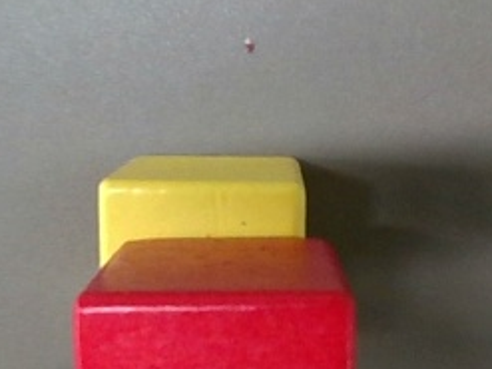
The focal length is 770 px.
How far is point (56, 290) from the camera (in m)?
0.24
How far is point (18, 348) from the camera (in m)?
0.24
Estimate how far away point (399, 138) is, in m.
0.23
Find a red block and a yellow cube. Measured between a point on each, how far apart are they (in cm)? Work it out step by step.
Red block: at (216, 344), depth ~ 13.6 cm
Yellow cube: at (164, 196), depth ~ 18.4 cm
Gap in the image plane ~ 2.9 cm
Depth gap = 18.4 - 13.6 = 4.8 cm
Straight-line distance = sqrt(gap in the image plane**2 + depth gap**2) = sqrt(2.9**2 + 4.8**2) = 5.6 cm
